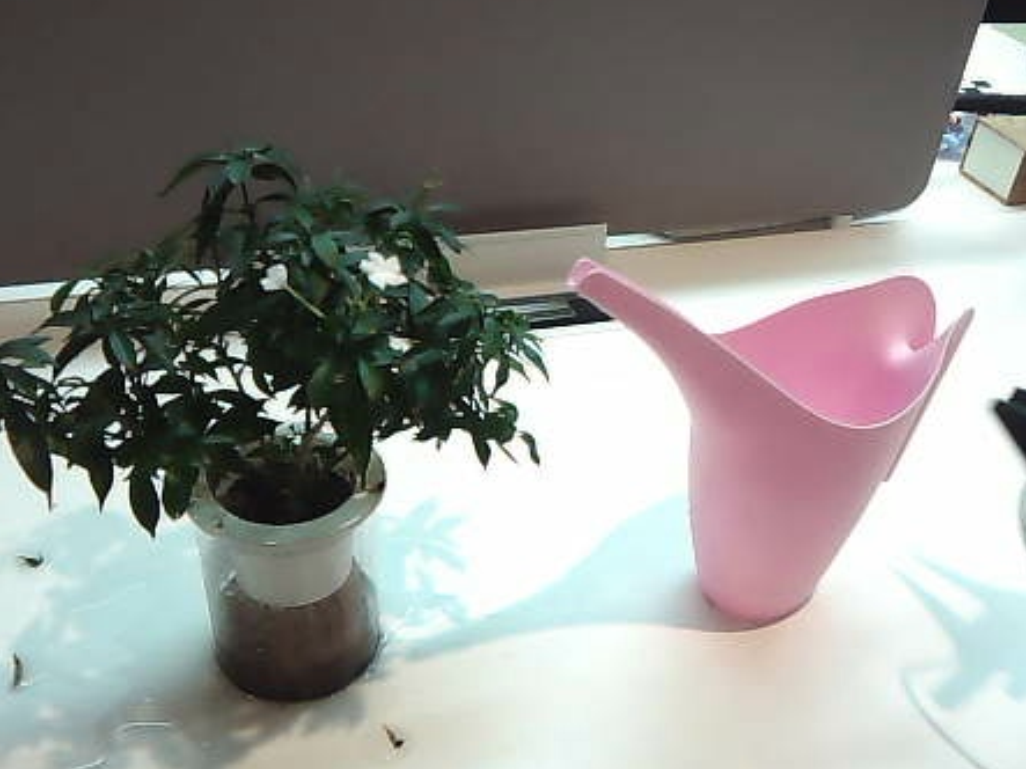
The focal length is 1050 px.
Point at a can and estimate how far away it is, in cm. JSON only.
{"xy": [809, 448], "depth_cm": 59.6}
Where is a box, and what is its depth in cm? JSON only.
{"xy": [1017, 149], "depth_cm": 133.5}
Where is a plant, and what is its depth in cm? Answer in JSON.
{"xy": [288, 376], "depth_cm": 47.9}
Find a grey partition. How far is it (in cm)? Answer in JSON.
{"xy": [394, 52], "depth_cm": 92.0}
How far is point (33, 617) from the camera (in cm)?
67.5
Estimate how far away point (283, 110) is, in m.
0.919
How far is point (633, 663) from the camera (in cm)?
69.1
